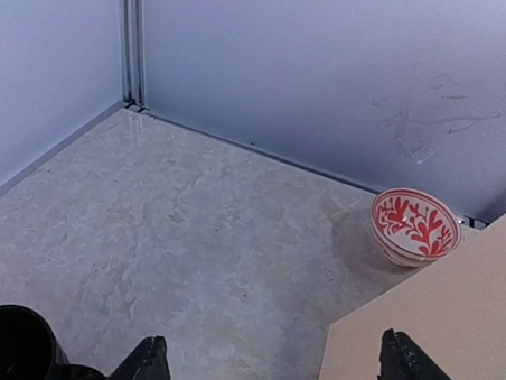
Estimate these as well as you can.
Question: With 12 o'clock as straight ahead, which is closer to the direction of the red-patterned bowl at (414, 225) for a viewer in front of the camera looking back at it: 9 o'clock or 3 o'clock? Answer in JSON.
Answer: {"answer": "9 o'clock"}

Question: Turn this photo upside down. Is the dark cup then to the right or left of the gripper? Answer in JSON.
Answer: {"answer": "right"}

Question: Where, left or right, would the dark cup be in a left-right mirrored copy of the picture? Answer in JSON.
Answer: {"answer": "right"}

